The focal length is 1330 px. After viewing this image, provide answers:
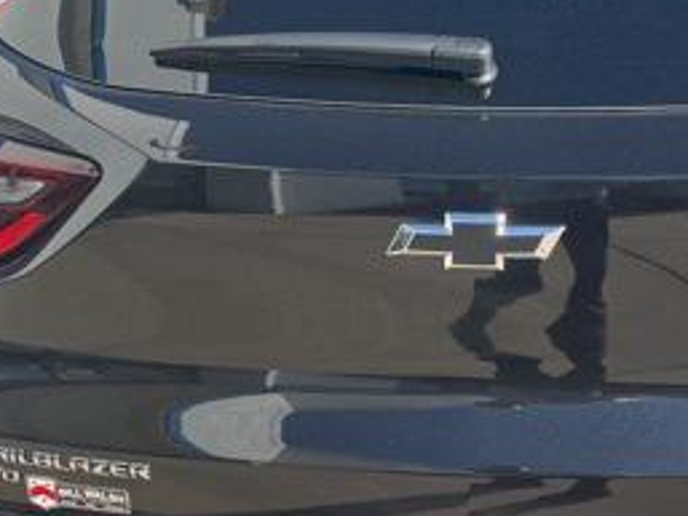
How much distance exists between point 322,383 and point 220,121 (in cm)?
37

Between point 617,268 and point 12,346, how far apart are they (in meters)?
0.84

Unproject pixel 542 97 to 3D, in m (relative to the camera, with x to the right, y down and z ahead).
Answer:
(0.27, -0.21, 1.77)

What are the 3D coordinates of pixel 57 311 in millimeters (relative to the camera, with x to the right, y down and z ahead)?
(-390, 74, 1843)

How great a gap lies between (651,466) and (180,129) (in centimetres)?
76

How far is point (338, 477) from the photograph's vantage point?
177cm

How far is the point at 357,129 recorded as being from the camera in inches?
69.1

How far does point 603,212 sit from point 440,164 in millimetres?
218

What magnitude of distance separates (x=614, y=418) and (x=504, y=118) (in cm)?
42

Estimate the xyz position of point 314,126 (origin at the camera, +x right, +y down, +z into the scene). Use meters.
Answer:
(-0.04, -0.17, 1.77)

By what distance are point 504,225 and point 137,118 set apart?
516 mm

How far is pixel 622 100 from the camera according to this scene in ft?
5.78

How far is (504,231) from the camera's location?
1686mm

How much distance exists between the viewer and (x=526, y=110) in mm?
1757

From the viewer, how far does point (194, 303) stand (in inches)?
70.6

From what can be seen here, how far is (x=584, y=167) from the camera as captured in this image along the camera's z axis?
5.53 feet

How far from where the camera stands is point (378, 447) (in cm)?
176

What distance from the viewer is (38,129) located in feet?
6.06
